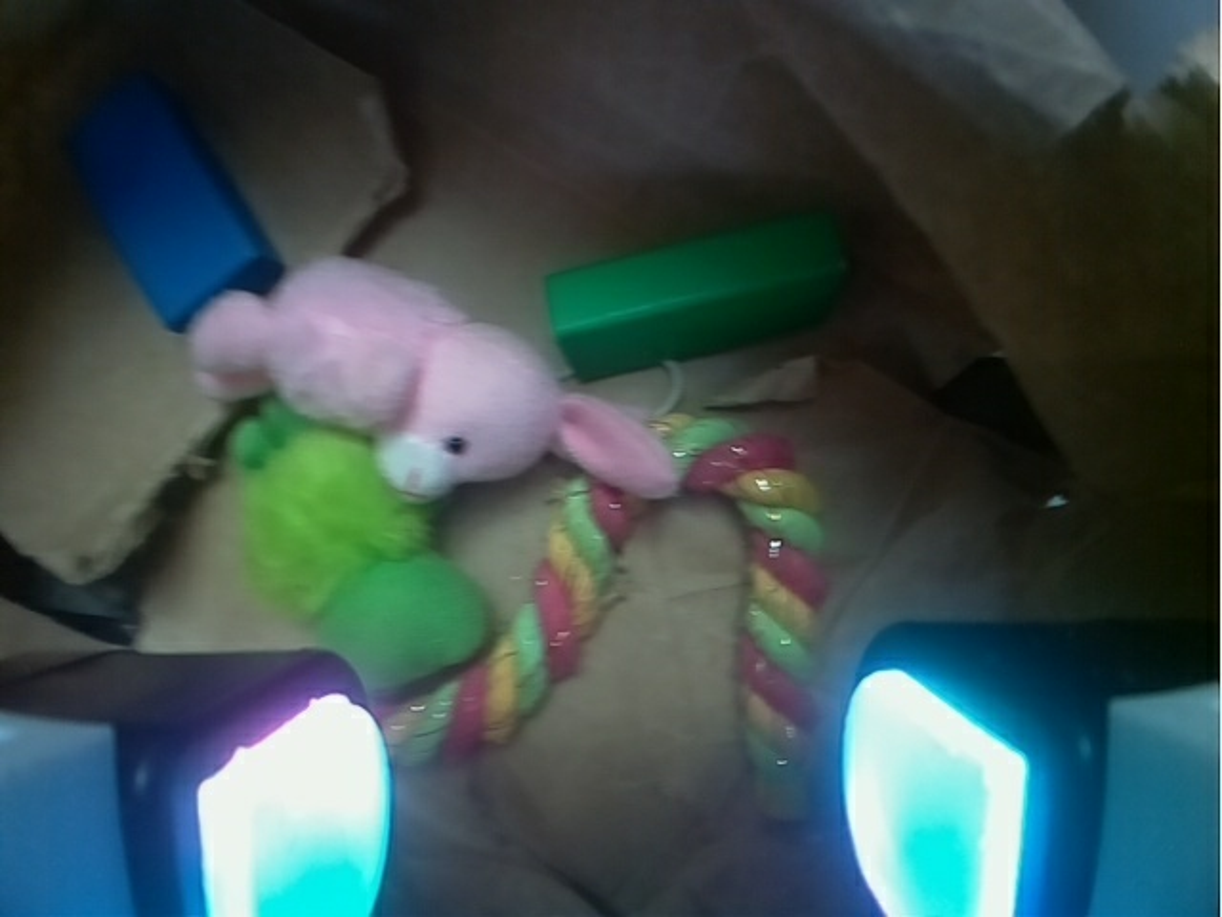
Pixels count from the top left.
What does the green block measure lengthwise?
Options: 10.4 centimetres | 5.8 centimetres | 18.6 centimetres
5.8 centimetres

Find the true width of the pink plush ear @ (600, 438). Report lengths in centimetres.
1.3 centimetres

